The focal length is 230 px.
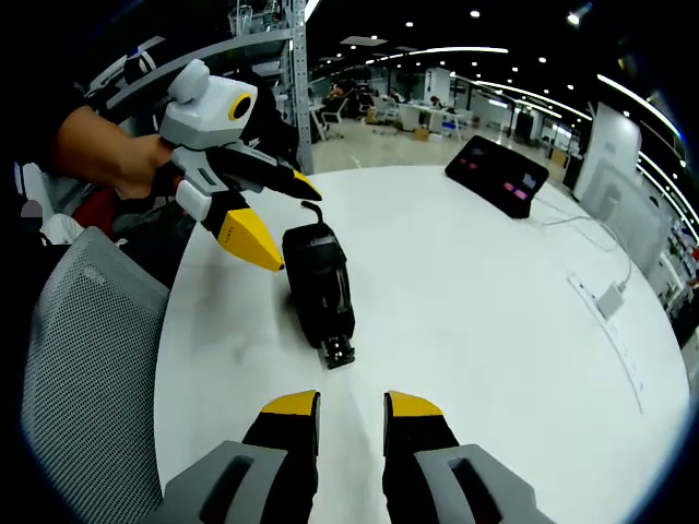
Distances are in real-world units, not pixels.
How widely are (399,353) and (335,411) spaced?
0.247ft

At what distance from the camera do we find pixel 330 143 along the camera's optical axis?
9.792 ft

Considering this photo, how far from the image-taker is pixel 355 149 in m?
2.734

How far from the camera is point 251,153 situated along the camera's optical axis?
0.210 meters

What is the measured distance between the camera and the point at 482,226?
0.328 metres

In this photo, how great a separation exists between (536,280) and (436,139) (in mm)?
4001

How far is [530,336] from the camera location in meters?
0.189

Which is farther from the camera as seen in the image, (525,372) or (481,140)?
(481,140)

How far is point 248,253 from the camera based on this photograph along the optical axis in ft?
0.483

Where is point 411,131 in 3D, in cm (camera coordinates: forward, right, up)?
(343.9, 105.0, 260.3)

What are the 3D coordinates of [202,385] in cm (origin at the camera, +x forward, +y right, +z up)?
(16.8, -14.2, -10.3)

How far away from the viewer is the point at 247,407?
6.29 inches

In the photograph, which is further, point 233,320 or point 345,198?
point 345,198

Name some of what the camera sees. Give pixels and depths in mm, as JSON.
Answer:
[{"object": "tape measure", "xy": [319, 284], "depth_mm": 175}]

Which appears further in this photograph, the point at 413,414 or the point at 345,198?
the point at 345,198

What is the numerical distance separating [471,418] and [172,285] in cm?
40.8

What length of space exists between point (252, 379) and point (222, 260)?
19.2 centimetres

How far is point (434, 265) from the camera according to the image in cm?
26.7
